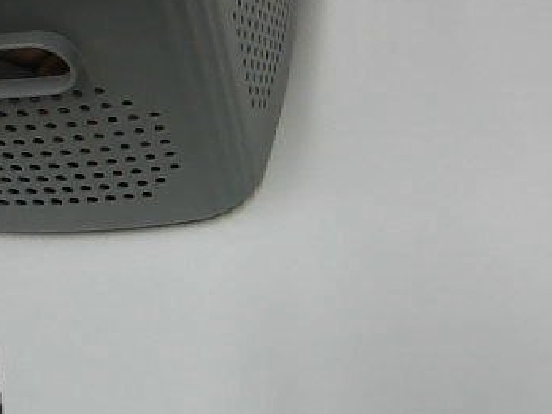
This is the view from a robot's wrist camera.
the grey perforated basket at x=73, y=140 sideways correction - 114 mm left.
